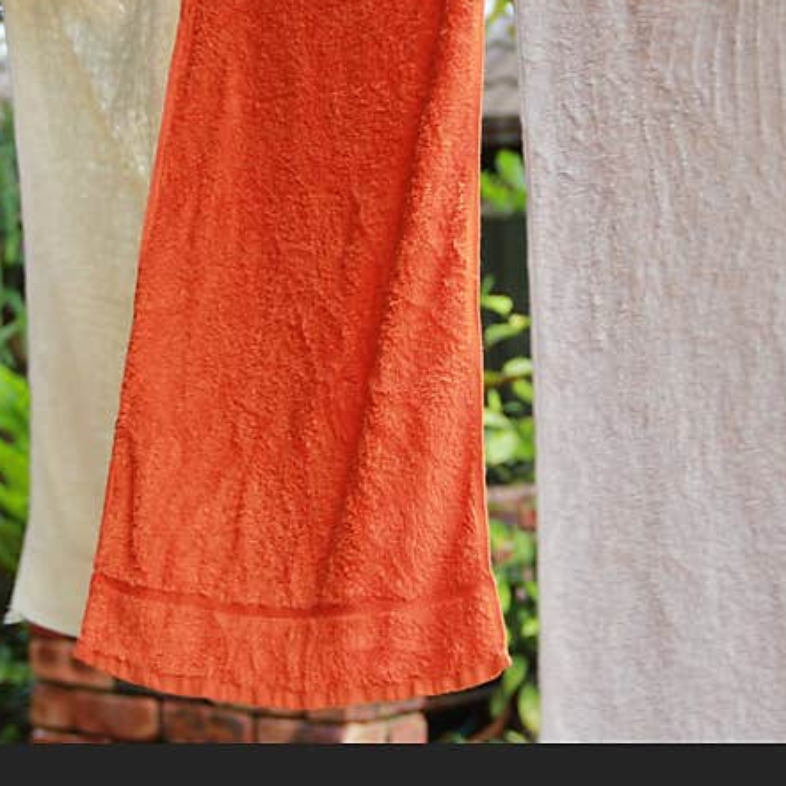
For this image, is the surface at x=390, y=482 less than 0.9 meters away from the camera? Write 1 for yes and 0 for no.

0

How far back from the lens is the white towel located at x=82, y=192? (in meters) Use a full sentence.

The camera is separated from the white towel located at x=82, y=192 by 1.92 meters.

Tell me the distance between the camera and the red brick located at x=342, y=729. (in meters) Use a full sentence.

The red brick located at x=342, y=729 sits 2.82 meters from the camera.

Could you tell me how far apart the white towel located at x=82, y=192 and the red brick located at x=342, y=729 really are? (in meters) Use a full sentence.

distance from the white towel located at x=82, y=192 to the red brick located at x=342, y=729 is roughly 1.11 meters

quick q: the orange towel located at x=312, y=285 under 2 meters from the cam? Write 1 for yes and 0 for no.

1

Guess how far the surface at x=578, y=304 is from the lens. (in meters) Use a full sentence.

The camera is separated from the surface at x=578, y=304 by 1.55 meters.

